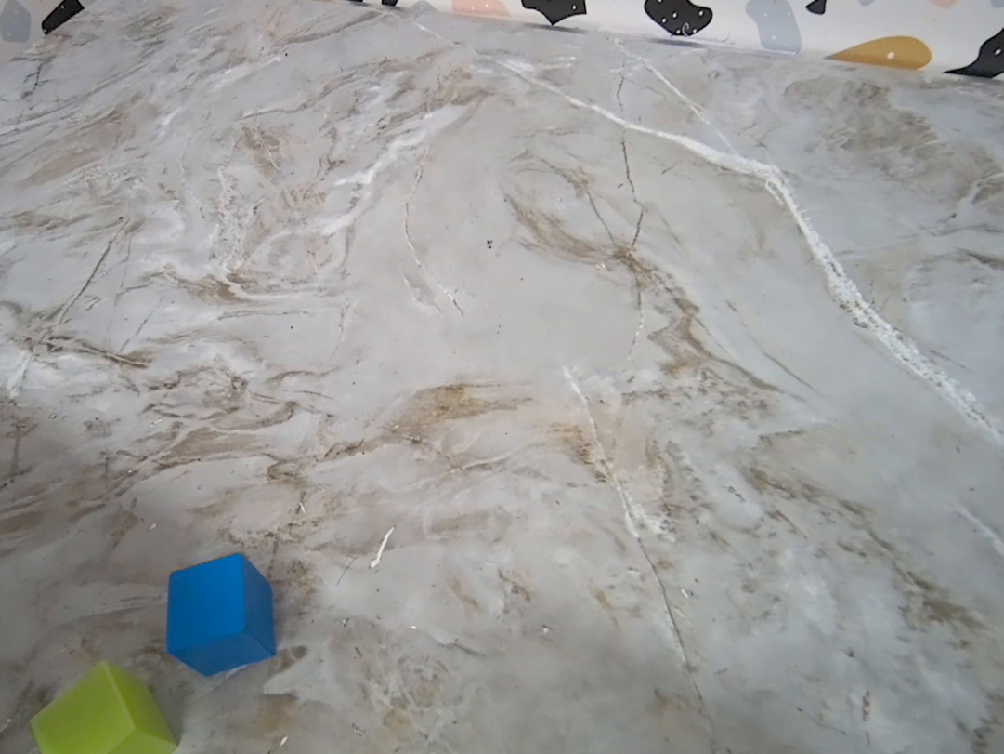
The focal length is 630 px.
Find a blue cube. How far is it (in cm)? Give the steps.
Position in the image: (219, 610)
Edge pixels: (216, 559), (223, 672)
Size in pixels = √((223 − 216)² + (672 − 559)²) = 113 px
Real size ≈ 4.0 cm
Depth = focal length × real size ÷ size in pixels = 630 × 4.0 ÷ 113 = 22.3 cm
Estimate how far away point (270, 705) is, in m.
0.237
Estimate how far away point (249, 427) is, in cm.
31.2
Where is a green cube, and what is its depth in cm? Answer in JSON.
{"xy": [100, 735], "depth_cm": 21.1}
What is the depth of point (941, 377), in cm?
26.4
